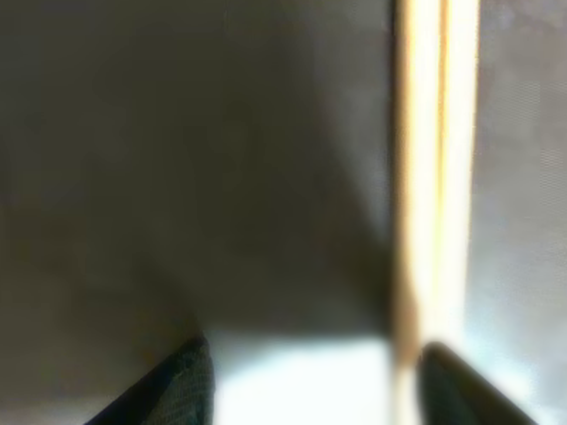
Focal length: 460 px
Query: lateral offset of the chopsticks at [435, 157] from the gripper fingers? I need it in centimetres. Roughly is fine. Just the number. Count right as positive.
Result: 3
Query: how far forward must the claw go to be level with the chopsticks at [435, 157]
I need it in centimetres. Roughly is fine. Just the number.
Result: 2
